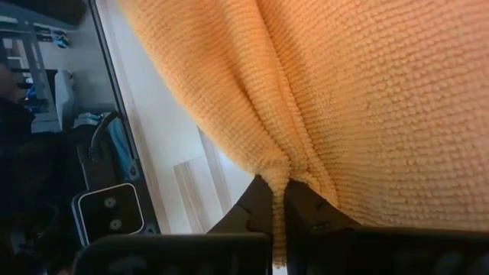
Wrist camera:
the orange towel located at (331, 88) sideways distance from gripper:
Right by 20 millimetres
